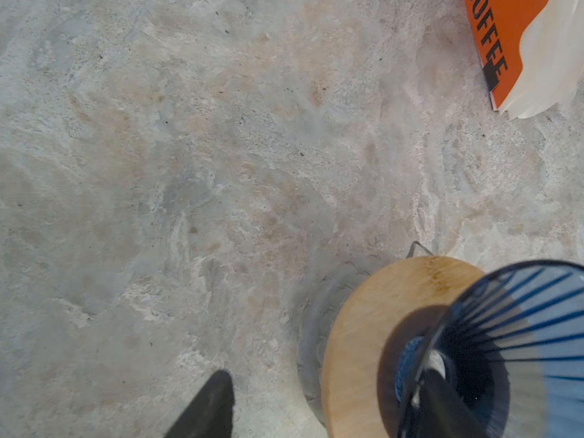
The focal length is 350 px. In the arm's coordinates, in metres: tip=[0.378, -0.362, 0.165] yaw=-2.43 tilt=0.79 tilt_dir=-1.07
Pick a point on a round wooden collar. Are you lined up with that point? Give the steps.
Round wooden collar: pixel (399, 303)
Where the gripper would land if lowered straight down: (276, 337)
Error right in the image ~ 0.043 m
Error up in the image ~ 0.020 m
Image right, in the arm's axes = (cos(yaw), sin(yaw)) = (cos(-2.43), sin(-2.43)) = (-0.757, -0.653)
Image up, in the arm's axes = (-sin(yaw), cos(yaw)) = (0.653, -0.757)
Move = error right * image right + error up * image up = 0.043 * (-0.757, -0.653) + 0.020 * (0.653, -0.757) = (-0.019, -0.043) m
Goal = tip + move = (0.378, -0.362) + (-0.019, -0.043) = (0.359, -0.405) m
Distance to move = sqrt((-0.019)**2 + (-0.043)**2) = 0.047 m
Lined up (within 0.02 m)? 0.047 >= 0.02, so no
